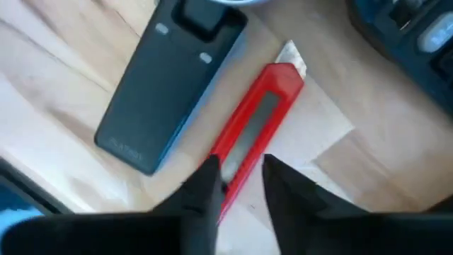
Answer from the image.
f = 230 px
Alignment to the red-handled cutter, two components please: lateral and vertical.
Go 0.6 cm right and 1.4 cm up.
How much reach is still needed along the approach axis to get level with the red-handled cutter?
It's 2.8 cm.
